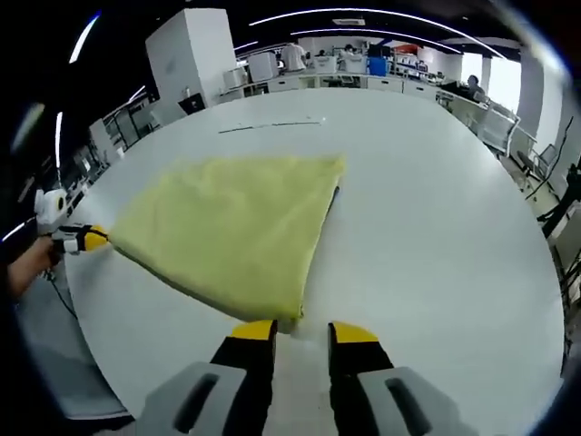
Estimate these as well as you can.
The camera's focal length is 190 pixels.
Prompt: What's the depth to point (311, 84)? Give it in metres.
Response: Around 2.09 m.

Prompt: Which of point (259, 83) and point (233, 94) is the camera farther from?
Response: Point (233, 94).

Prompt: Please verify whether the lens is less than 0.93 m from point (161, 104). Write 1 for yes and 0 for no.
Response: 0

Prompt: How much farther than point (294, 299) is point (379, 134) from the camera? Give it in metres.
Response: Around 0.17 m.

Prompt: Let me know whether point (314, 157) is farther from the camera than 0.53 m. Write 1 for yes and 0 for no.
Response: 0

